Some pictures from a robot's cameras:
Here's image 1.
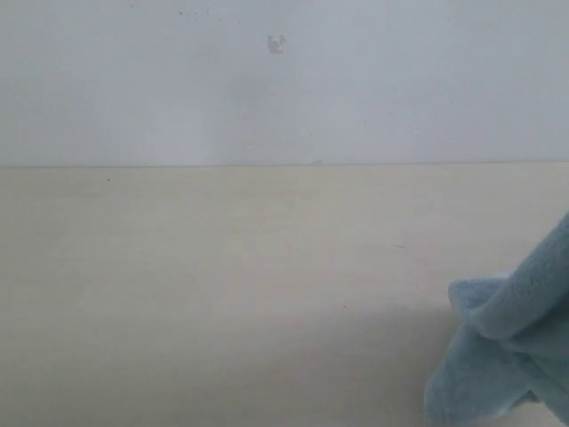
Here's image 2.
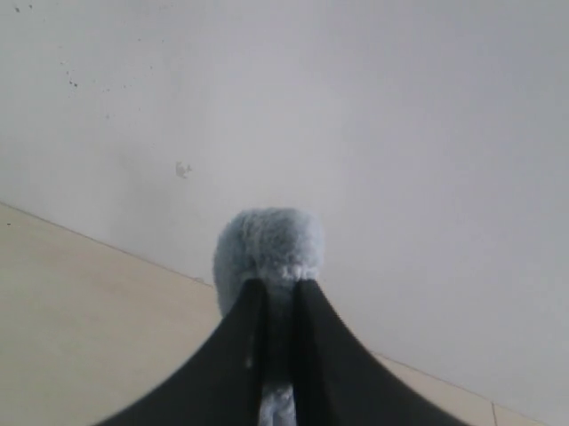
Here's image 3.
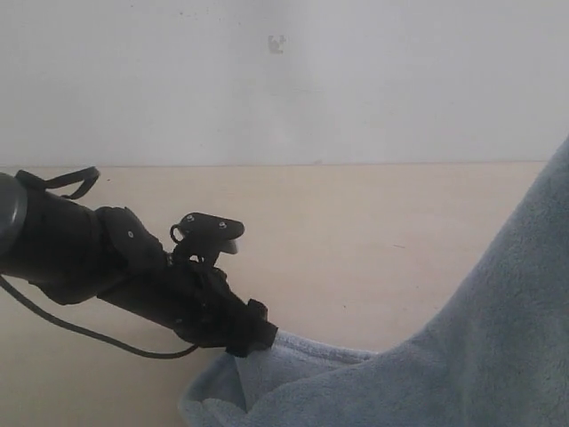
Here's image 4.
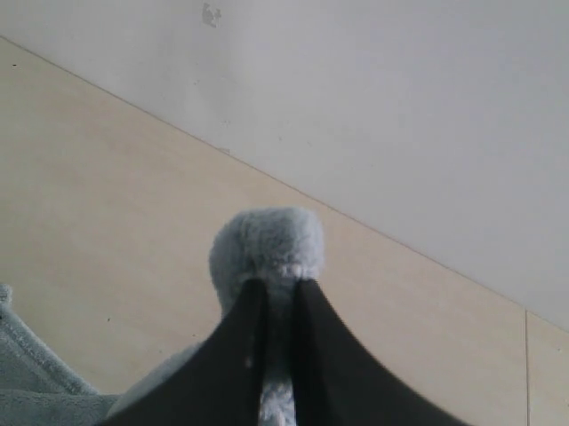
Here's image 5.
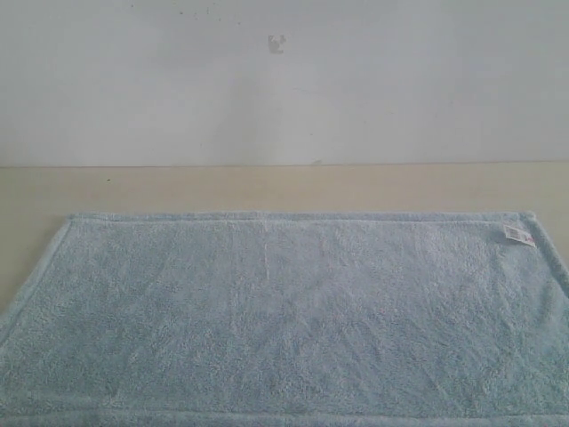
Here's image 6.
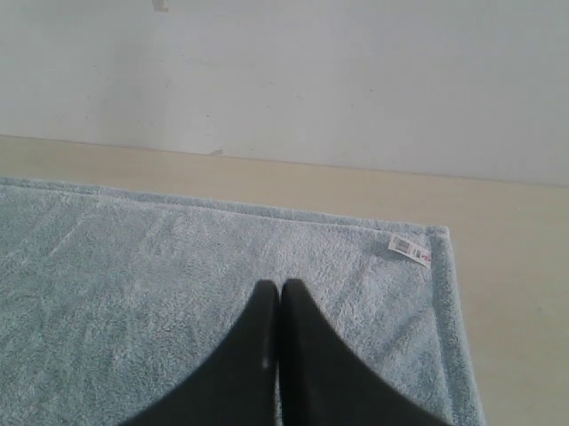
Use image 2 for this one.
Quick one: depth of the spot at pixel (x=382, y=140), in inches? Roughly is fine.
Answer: about 26 in
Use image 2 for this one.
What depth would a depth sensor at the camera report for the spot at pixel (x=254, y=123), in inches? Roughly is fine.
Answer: about 28 in
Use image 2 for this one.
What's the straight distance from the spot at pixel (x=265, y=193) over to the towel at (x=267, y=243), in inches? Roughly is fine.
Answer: about 25 in
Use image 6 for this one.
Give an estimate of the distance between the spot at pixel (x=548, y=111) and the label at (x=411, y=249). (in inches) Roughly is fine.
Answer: about 12 in
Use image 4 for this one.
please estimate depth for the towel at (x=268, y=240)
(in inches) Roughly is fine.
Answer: about 5 in
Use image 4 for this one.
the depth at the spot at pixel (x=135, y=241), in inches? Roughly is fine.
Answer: about 25 in
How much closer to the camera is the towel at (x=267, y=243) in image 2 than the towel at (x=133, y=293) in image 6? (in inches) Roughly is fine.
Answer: 12 in
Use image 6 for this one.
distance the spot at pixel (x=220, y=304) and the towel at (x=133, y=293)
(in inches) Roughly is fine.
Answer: about 3 in
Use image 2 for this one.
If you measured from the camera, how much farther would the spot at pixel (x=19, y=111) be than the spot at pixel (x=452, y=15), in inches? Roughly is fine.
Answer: about 11 in
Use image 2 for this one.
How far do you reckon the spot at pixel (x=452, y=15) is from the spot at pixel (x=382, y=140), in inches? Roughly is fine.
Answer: about 7 in
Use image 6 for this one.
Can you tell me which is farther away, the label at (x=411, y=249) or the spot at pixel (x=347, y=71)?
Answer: the spot at pixel (x=347, y=71)
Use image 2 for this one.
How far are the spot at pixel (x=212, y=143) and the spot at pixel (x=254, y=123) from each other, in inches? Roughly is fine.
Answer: about 3 in
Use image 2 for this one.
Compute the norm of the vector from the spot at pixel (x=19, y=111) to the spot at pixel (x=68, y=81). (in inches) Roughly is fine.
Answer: about 6 in
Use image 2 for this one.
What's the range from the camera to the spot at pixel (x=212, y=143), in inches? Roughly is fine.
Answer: about 29 in
